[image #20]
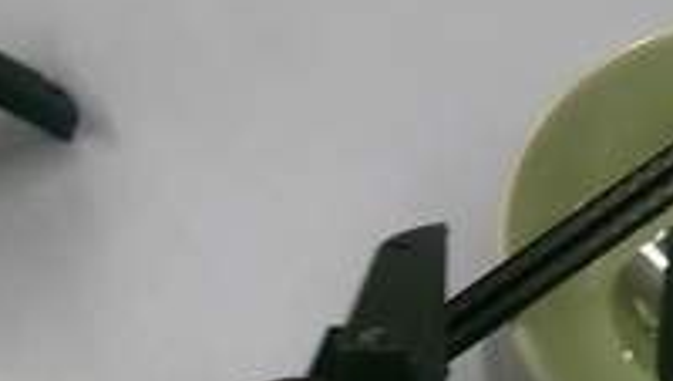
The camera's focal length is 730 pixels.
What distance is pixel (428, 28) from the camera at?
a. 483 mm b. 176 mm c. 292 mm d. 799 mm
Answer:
c. 292 mm
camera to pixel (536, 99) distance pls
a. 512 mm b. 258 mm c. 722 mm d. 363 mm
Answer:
b. 258 mm
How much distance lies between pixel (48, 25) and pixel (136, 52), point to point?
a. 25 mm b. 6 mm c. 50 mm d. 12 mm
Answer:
c. 50 mm
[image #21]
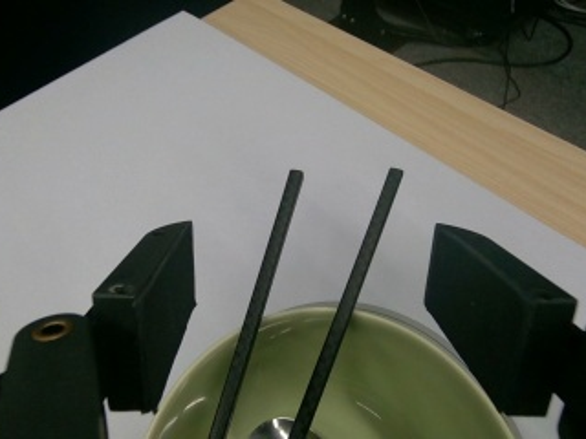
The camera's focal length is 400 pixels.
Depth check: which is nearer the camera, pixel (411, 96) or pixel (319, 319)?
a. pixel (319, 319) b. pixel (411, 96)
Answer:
a. pixel (319, 319)
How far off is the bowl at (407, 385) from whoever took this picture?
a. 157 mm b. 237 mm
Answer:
a. 157 mm
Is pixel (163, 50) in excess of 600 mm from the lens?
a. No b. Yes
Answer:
a. No
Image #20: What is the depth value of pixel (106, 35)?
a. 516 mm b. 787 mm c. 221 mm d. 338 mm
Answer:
d. 338 mm
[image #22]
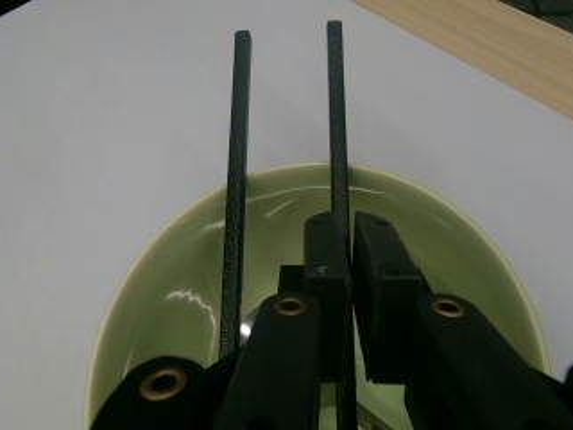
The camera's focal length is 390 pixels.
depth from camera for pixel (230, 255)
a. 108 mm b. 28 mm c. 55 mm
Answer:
a. 108 mm
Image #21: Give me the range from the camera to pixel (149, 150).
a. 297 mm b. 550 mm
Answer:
a. 297 mm
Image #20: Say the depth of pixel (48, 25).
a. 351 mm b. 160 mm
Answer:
a. 351 mm
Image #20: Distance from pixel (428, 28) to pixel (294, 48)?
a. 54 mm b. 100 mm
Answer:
a. 54 mm
